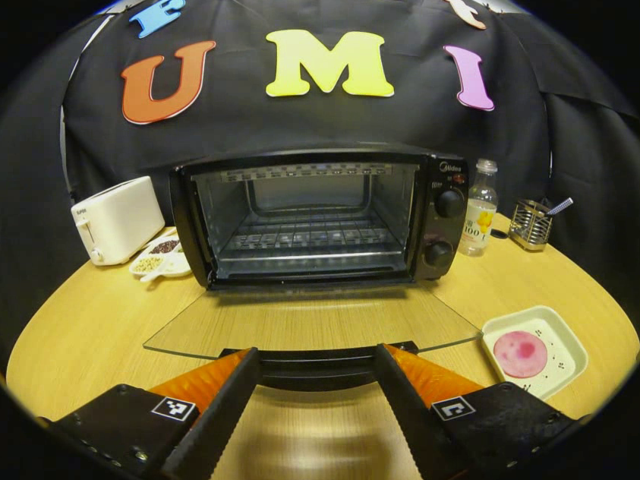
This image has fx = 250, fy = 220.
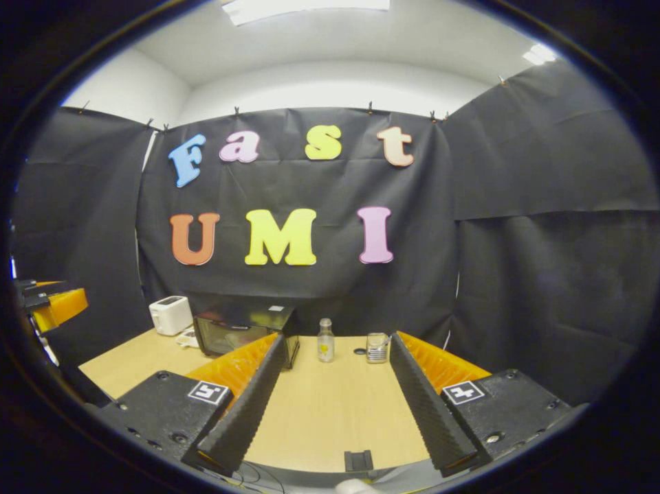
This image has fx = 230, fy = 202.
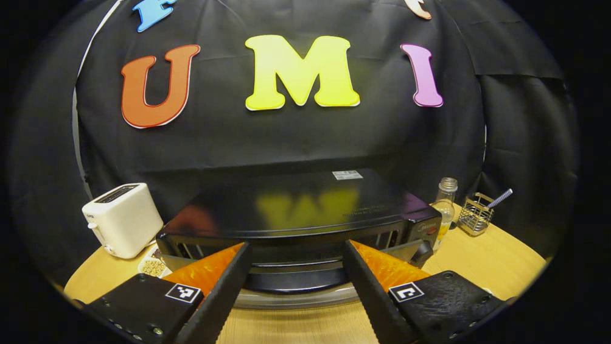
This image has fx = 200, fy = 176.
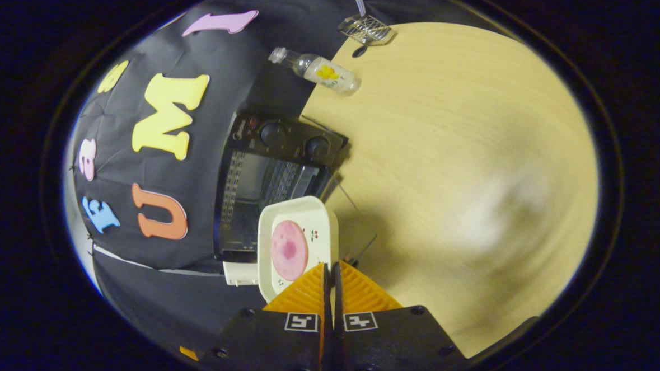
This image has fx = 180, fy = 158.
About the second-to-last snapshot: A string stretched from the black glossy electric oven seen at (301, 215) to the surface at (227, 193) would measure 5.2 inches.
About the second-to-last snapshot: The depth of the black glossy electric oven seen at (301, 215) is 7.9 inches.
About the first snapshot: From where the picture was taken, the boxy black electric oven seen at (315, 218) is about 17.5 inches away.
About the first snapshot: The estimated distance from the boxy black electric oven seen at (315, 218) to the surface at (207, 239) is 8.4 inches.
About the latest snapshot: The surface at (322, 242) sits 6.2 inches from the camera.
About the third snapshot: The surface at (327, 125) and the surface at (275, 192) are 14.1 inches apart.
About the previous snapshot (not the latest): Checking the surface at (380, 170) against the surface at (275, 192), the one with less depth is the surface at (275, 192).
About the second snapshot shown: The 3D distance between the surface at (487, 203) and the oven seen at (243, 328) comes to 43.2 inches.
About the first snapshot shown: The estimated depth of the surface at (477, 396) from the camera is 2.4 inches.
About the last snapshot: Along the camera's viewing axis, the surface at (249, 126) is 7.7 inches out.
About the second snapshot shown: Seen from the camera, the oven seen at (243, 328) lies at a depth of 24.0 inches.
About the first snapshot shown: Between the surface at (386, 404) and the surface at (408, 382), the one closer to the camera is the surface at (408, 382).
